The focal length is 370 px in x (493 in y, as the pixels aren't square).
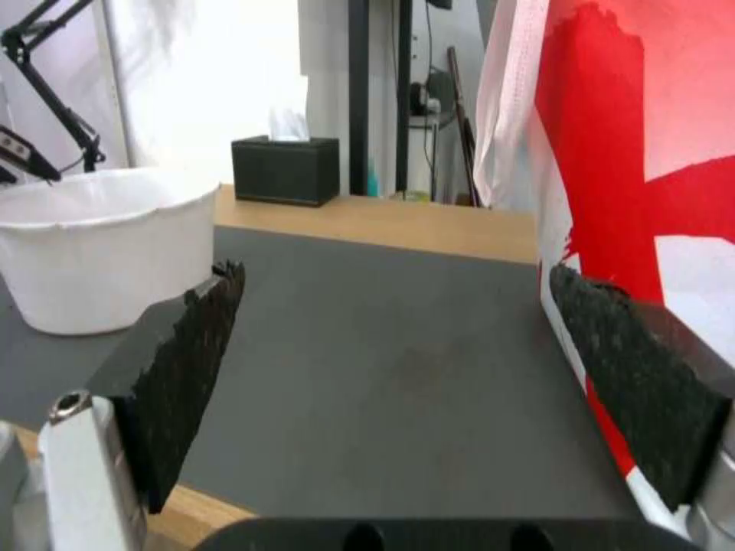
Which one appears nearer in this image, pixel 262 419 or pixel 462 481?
pixel 462 481

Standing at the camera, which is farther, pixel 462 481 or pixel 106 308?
pixel 106 308

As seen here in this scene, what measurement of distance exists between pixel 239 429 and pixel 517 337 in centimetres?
26.5

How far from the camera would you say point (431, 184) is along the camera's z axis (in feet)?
6.379

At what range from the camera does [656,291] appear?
0.188 metres

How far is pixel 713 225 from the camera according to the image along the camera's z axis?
167 mm

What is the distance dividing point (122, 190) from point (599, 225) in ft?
1.835

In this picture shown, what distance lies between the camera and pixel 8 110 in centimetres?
106.0

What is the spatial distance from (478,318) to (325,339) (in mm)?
165

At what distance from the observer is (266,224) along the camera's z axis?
0.672 metres

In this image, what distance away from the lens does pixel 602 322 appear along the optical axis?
10.1 centimetres

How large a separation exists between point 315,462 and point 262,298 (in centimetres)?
22.1

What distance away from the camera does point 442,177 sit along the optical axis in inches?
96.77

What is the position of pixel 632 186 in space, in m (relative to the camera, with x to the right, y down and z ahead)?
(0.136, -0.034, 0.194)

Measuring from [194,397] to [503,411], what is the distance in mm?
249

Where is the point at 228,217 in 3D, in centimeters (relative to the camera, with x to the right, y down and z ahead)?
(-27.2, -8.1, 70.9)

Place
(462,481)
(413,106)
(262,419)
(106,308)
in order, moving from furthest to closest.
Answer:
(413,106)
(106,308)
(262,419)
(462,481)

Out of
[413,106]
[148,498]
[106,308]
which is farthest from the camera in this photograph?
[413,106]

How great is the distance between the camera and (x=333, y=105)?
1006 millimetres

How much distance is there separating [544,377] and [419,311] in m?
0.140

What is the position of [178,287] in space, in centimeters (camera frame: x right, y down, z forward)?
(-20.7, 1.0, 39.8)

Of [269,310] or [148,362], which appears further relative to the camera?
[269,310]

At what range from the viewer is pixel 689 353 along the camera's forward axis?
79mm
